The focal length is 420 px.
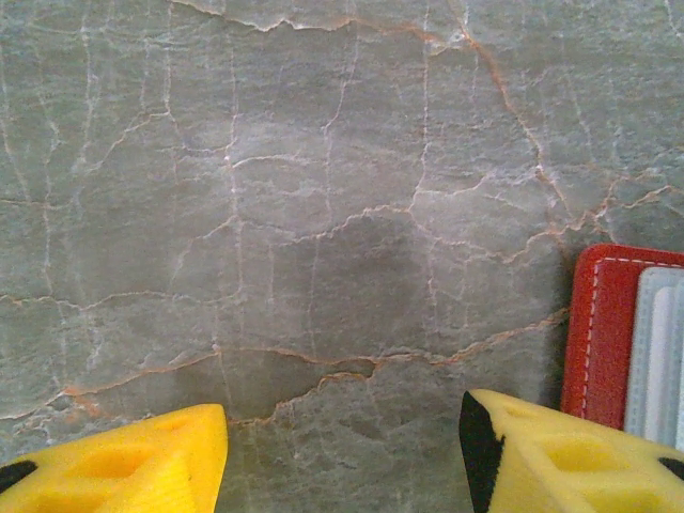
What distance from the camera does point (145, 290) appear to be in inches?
3.91

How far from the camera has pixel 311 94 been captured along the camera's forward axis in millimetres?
99

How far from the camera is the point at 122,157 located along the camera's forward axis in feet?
0.327

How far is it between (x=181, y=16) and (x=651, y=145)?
115 millimetres

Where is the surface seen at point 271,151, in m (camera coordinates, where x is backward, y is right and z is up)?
(-0.099, -0.015, 0.025)

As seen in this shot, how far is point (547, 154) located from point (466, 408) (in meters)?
0.061

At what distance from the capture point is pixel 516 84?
0.098 m

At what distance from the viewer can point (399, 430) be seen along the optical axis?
97mm

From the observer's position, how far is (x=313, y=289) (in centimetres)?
9.8

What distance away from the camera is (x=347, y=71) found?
9.9cm

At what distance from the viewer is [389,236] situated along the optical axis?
0.322ft

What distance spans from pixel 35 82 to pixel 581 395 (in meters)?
0.146

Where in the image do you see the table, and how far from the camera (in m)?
(322,214), 0.098 m

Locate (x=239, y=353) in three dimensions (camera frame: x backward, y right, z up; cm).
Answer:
(-9.9, -2.3, -2.2)

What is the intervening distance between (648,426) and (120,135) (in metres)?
0.136
